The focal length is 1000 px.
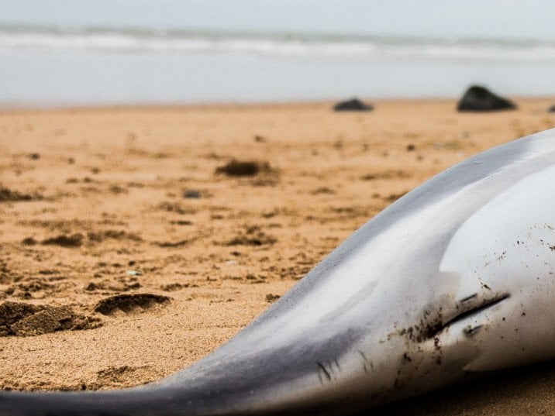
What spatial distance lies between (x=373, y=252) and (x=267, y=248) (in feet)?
7.50

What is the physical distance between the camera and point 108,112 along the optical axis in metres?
13.1

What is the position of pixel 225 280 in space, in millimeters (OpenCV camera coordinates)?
(-215, 301, 4200)

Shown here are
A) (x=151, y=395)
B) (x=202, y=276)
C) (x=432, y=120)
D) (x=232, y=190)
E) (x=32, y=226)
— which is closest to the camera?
(x=151, y=395)

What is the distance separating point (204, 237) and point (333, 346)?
2889 mm

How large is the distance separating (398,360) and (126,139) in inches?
300

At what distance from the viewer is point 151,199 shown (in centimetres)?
623

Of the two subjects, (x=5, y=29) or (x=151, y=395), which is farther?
(x=5, y=29)

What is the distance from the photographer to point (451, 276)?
2.45 metres

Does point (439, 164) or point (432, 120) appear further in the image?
point (432, 120)

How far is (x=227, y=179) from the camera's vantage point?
706 cm

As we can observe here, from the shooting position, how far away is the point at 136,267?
175 inches

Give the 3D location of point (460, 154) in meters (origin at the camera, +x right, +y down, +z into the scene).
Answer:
(1.47, -0.43, 8.02)

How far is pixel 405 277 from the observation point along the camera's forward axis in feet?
8.00

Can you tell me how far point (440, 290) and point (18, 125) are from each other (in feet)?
30.3

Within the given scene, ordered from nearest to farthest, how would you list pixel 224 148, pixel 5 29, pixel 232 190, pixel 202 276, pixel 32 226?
pixel 202 276 < pixel 32 226 < pixel 232 190 < pixel 224 148 < pixel 5 29

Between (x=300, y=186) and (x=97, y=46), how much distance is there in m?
27.5

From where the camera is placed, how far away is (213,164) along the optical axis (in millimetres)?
7831

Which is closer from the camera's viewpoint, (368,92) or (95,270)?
(95,270)

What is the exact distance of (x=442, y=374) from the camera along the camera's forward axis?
245 centimetres

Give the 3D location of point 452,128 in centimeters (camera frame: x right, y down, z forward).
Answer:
(182, -82, 1042)

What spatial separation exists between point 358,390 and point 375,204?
3757 mm

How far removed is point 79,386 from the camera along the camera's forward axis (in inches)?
114
